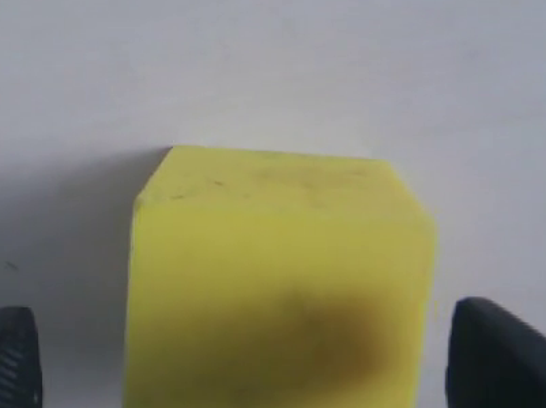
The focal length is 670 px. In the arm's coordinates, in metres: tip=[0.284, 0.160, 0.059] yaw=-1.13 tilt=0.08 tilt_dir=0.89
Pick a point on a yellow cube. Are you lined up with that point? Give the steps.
Yellow cube: pixel (282, 265)
Spot straight below the gripper: (244, 313)
Error right in the picture ≈ 0.007 m
Error up in the picture ≈ 0.010 m
Picture right, in the arm's axes = (cos(yaw), sin(yaw)) = (cos(-1.13), sin(-1.13)) = (0.427, -0.904)
Picture up, in the arm's axes = (-sin(yaw), cos(yaw)) = (0.904, 0.427)
Move = error right · picture right + error up · picture up = 0.007 · (0.427, -0.904) + 0.010 · (0.904, 0.427) = (0.012, -0.002) m
Target = tip + move = (0.284, 0.160) + (0.012, -0.002) = (0.296, 0.158) m
Distance to move = √(0.012² + (-0.002)²) = 0.012 m
Lined up (within 0.02 m)? 0.012 < 0.02, so yes
